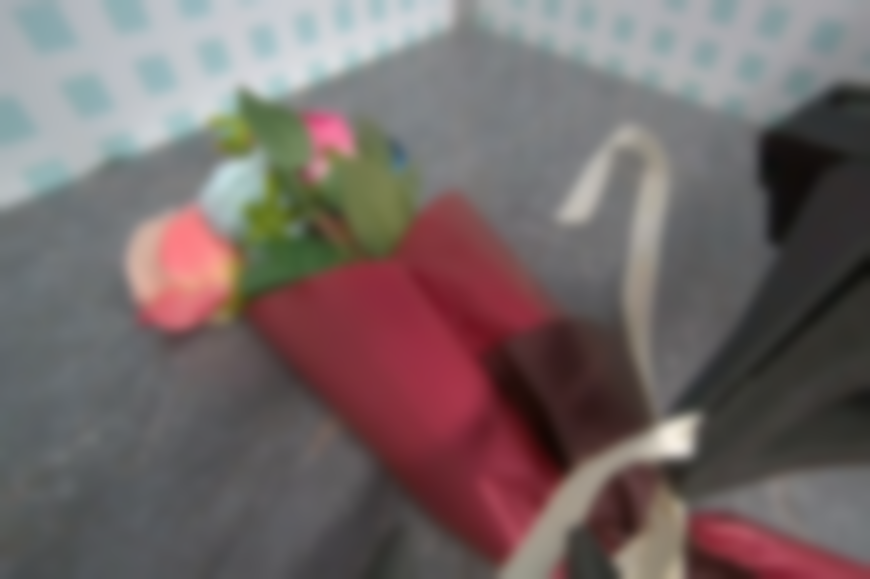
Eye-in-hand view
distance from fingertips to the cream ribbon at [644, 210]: 36.3 cm
